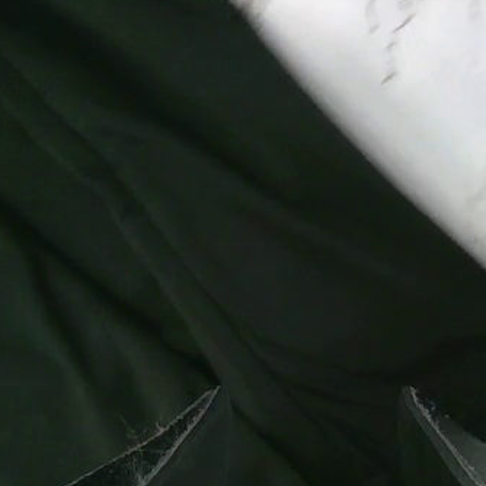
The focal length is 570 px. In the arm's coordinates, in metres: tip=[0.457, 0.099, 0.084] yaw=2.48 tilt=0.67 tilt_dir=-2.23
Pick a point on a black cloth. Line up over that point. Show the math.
Black cloth: at (77, 197)
Spot straight below the gripper: (315, 352)
Gap right in the picture ≈ -0.085 m
Gap up in the picture ≈ 0.057 m
Picture right, in the arm's axes = (cos(yaw), sin(yaw)) = (cos(2.48), sin(2.48)) = (-0.789, 0.614)
Picture up, in the arm's axes = (-sin(yaw), cos(yaw)) = (-0.614, -0.789)
Move = gap right · picture right + gap up · picture up = -0.085 · (-0.789, 0.614) + 0.057 · (-0.614, -0.789) = (0.032, -0.097) m
New position = tip + move = (0.457, 0.099) + (0.032, -0.097) = (0.489, 0.002) m
Length of the move = √(0.032² + (-0.097)²) = 0.102 m
Lined up already (within 0.02 m)? 0.102 ≥ 0.02, so no
